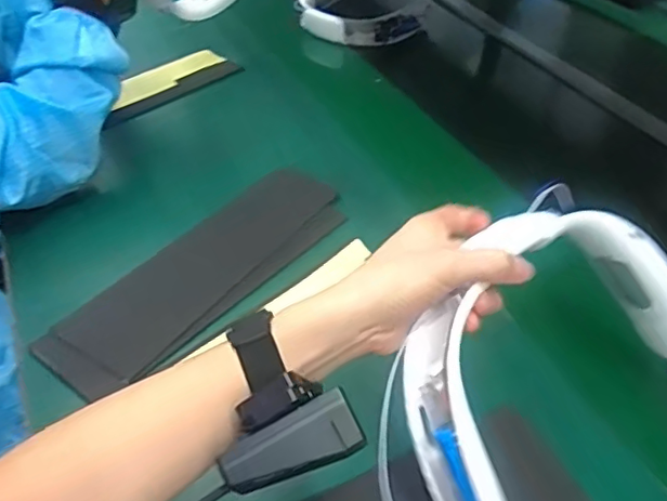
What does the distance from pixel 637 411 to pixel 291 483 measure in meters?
0.251

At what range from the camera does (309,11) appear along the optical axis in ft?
3.110

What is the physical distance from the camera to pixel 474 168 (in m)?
0.728

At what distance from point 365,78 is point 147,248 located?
1.422ft

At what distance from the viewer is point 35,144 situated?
1.876 ft

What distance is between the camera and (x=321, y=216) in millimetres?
613

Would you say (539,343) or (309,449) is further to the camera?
(539,343)

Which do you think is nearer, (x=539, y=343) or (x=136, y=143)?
(x=539, y=343)

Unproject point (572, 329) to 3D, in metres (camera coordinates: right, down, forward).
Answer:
(0.181, 0.059, 0.461)

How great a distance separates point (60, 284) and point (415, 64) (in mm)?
680

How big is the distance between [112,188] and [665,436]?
21.79 inches

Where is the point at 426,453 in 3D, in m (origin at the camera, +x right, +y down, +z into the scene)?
(0.054, 0.116, 0.359)

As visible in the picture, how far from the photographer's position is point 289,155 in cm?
69.0

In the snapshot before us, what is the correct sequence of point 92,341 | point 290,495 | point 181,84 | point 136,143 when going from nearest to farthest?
point 290,495, point 92,341, point 136,143, point 181,84

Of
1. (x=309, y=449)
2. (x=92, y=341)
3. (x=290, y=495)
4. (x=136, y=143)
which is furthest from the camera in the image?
(x=136, y=143)

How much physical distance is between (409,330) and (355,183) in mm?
349

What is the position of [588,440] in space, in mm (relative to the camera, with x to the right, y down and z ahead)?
(181, 135, 435)

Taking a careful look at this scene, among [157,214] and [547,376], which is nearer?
[547,376]

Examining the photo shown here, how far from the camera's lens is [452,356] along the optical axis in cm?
33.5

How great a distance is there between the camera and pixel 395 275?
32.6cm

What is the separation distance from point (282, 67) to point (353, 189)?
0.287 metres

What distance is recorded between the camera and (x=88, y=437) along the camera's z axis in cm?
31.8

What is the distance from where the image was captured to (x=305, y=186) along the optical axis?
63.8 centimetres
